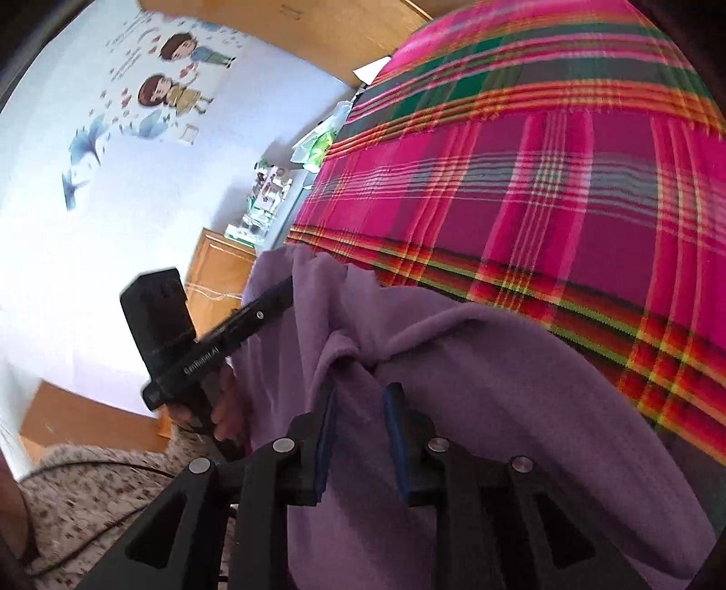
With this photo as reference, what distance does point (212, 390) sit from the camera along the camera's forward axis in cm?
22.4

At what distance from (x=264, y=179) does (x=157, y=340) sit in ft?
3.916

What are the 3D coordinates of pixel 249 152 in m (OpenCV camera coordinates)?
(-0.571, -0.855, 1.163)

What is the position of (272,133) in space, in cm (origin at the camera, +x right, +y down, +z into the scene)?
(-45.9, -96.1, 115.8)

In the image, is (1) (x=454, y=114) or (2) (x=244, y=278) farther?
(2) (x=244, y=278)

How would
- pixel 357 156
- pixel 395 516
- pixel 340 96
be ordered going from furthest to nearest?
pixel 340 96, pixel 357 156, pixel 395 516

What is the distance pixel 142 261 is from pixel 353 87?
1.502m

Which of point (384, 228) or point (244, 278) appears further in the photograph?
point (244, 278)

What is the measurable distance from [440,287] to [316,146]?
799mm

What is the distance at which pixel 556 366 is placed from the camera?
0.252ft

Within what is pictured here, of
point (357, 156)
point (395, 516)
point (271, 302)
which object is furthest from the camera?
point (357, 156)

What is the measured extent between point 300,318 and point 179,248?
4.786 feet

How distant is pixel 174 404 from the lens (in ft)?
0.659

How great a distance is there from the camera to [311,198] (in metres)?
0.335

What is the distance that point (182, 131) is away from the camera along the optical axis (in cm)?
95.0

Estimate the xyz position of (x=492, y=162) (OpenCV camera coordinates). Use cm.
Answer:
(7.0, -8.3, 11.9)

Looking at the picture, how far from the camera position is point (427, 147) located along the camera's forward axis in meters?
0.166

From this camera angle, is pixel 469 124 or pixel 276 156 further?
pixel 276 156

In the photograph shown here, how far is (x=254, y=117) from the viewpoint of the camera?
1075mm

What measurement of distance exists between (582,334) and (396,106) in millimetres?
274

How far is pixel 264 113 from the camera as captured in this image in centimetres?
108.6

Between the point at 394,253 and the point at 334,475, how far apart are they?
13.0cm

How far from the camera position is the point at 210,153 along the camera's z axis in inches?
42.44
